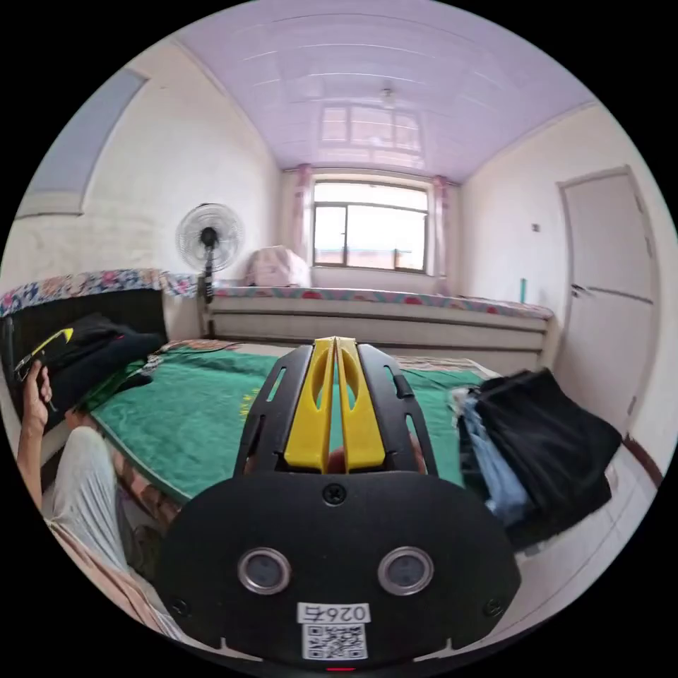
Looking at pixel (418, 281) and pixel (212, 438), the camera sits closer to pixel (212, 438).
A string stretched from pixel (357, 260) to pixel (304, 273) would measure 1.15 m.
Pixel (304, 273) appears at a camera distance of 3.43 m.
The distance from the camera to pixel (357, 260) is 3.82 m.
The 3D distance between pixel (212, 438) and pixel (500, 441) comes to 0.78 m.
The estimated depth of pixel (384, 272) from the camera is 3.74 m.
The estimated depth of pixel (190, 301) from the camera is 1.65 m.
